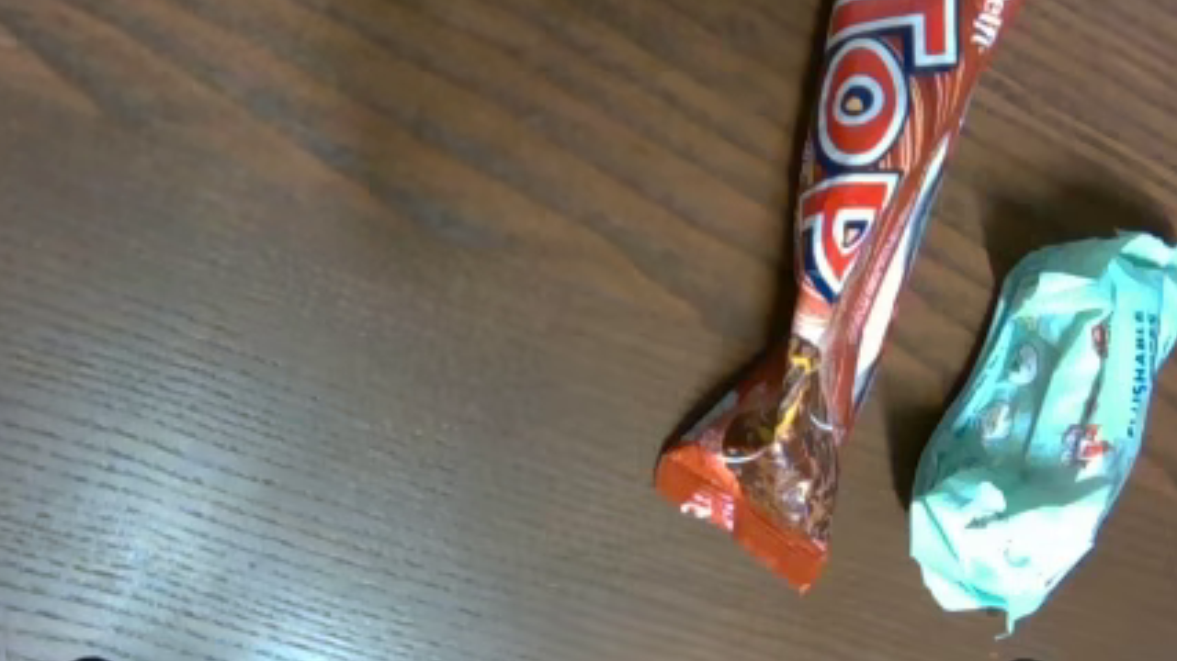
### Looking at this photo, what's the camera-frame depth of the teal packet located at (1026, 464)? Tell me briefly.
Depth: 24.3cm.

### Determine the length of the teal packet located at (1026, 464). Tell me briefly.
Maybe 11.3cm.

